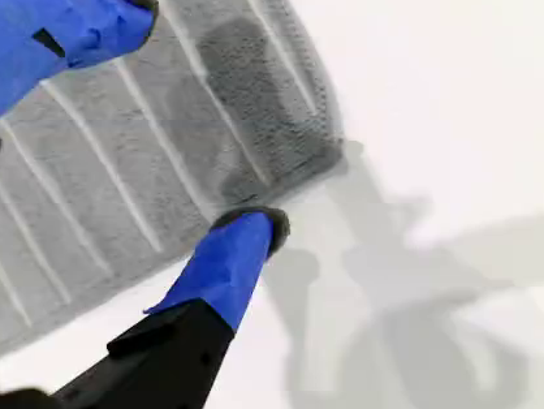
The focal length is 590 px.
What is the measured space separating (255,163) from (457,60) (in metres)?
0.072

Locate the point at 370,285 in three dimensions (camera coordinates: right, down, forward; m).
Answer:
(0.031, 0.025, 0.183)

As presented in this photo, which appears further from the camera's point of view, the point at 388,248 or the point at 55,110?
the point at 55,110

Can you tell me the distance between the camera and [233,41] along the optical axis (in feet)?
0.597

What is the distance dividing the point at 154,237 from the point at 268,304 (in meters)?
0.048

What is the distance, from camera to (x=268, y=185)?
19.1 centimetres

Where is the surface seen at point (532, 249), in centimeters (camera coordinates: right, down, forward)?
(7.0, 1.2, 15.5)

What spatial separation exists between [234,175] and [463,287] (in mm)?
80

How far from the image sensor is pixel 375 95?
0.164 meters

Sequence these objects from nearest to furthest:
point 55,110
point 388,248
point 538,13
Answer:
point 538,13
point 388,248
point 55,110

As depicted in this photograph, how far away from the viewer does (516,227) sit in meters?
0.155

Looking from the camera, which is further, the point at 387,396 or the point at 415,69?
the point at 387,396

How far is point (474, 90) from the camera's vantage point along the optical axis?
150mm

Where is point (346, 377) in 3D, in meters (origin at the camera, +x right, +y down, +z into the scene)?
(0.025, 0.057, 0.198)

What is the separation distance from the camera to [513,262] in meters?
0.159

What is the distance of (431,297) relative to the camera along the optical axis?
0.174m

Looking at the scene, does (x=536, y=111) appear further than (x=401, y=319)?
No

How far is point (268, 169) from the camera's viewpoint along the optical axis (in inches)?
7.46

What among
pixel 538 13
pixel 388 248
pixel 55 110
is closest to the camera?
pixel 538 13

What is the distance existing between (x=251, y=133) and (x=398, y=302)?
0.230ft

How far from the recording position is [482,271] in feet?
0.537

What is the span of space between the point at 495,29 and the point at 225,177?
0.317 feet

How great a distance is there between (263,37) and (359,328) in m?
0.097
